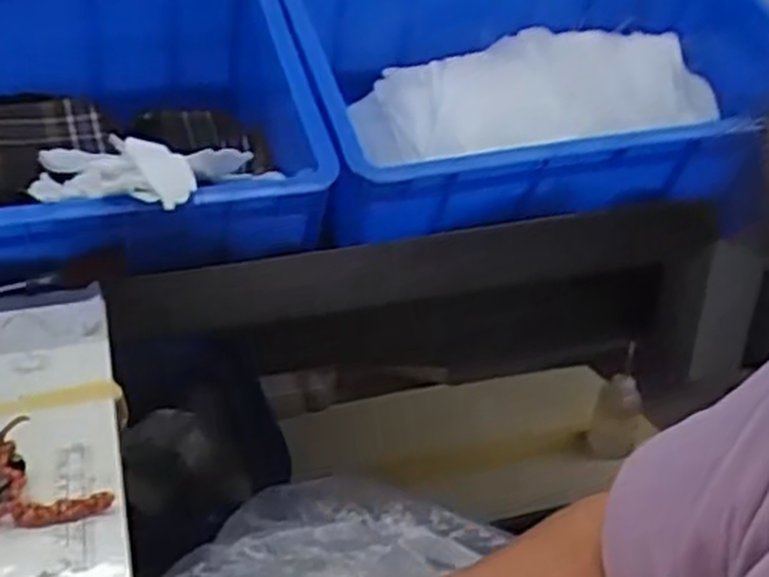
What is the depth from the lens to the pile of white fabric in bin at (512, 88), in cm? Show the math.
Edge pixels: (353, 128), (706, 79)
Actual size across the view ≈ 38.7 cm
Size in the image = √((706 − 353)² + (128 − 79)²) = 356 px
Focal length ≈ 860 px
Distance = focal length × actual size ÷ size in the image = 860 × 38.7 ÷ 356 = 93.5 cm
